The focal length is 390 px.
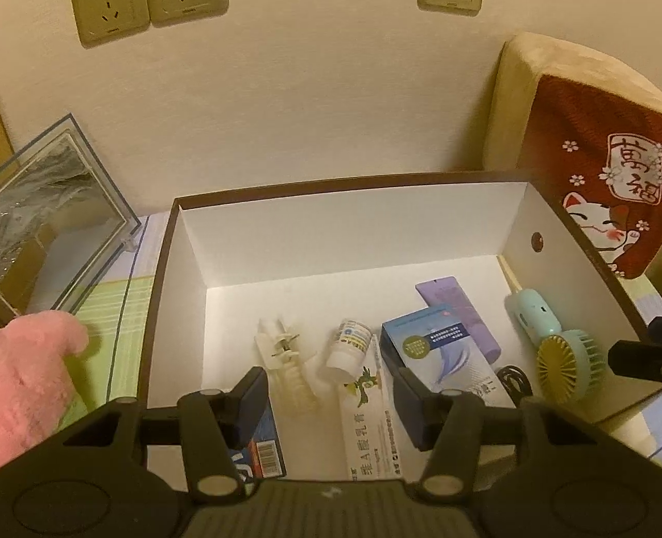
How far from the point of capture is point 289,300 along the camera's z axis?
1.239 ft

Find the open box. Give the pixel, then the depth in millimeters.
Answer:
[341,244], 372 millimeters

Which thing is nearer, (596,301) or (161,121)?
(596,301)

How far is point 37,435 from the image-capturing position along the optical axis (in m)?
0.186

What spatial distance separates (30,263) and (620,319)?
21.16 inches

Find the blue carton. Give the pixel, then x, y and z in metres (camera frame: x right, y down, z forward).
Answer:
(437, 352), at (0.084, 0.066, 0.292)

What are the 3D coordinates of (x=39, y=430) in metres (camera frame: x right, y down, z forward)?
(-0.198, 0.107, 0.189)

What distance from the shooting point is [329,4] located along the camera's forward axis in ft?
1.144

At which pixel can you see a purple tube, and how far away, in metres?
(472, 323), 0.329 metres

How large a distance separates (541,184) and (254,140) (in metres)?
0.330

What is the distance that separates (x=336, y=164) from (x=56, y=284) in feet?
1.226

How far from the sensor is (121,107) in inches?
14.63

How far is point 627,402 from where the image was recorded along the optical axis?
211mm

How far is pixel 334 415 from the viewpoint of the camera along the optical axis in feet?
0.903

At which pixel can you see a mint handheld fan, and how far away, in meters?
[553, 342], 0.286 meters

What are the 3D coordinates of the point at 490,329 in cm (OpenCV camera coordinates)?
(15.5, 5.8, 35.2)

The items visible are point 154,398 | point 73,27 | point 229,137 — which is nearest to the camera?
point 154,398

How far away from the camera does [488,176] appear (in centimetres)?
34.0

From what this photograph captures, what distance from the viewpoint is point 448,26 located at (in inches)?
15.12

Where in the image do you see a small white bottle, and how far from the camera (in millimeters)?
[349,350], 288 millimeters

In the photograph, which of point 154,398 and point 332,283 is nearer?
point 154,398

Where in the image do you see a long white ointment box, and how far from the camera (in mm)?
[367, 419], 270 mm

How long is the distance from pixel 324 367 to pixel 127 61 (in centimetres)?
37.8
